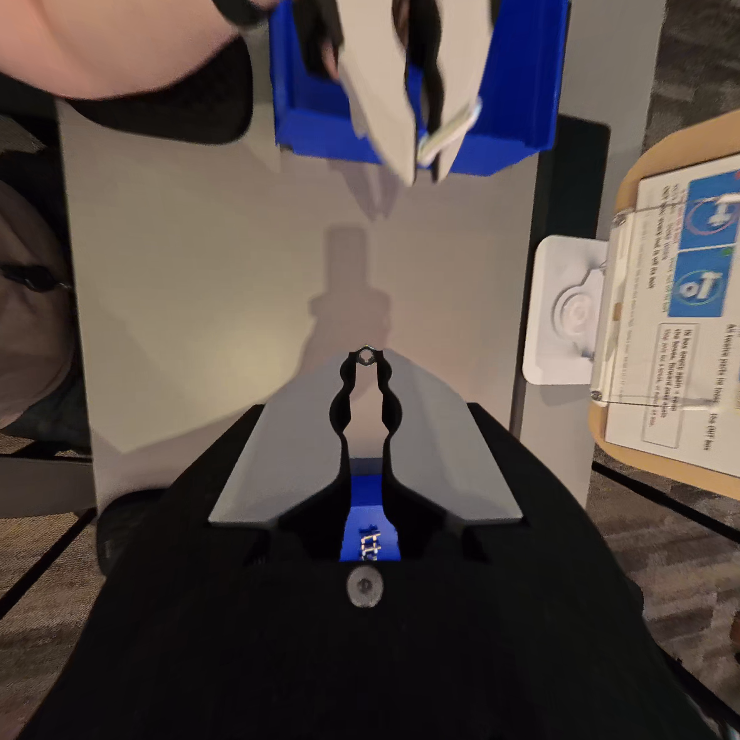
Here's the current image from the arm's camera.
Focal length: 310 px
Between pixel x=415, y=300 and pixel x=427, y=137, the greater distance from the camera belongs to pixel x=415, y=300.
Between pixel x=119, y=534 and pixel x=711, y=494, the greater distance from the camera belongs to pixel x=711, y=494.
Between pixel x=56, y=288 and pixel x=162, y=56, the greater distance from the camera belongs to pixel x=56, y=288.
